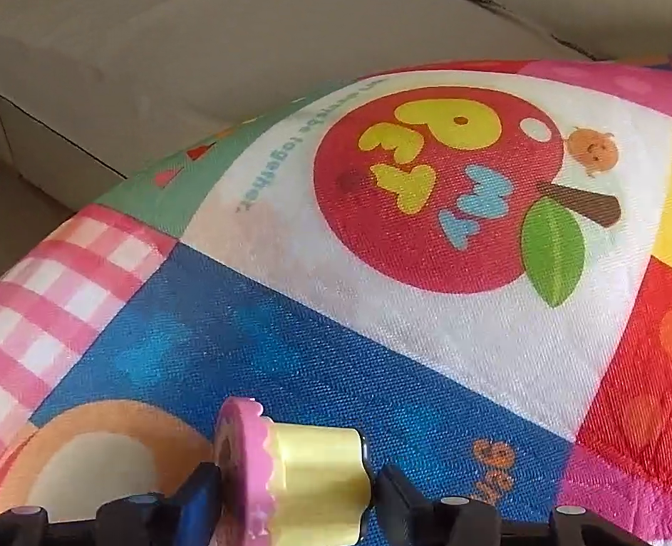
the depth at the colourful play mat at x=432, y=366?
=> Estimated at 220 mm.
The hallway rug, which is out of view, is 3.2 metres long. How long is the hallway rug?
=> 3.2 metres
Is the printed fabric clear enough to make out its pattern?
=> Yes, the pattern is easy to make out, though the image is a little soft.
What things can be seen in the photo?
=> Patterned fabric, a pink and yellow object, black gripper fingers, a beige surface behind
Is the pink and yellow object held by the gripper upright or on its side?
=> On its side
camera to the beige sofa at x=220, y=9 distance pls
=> 668 mm from the camera.
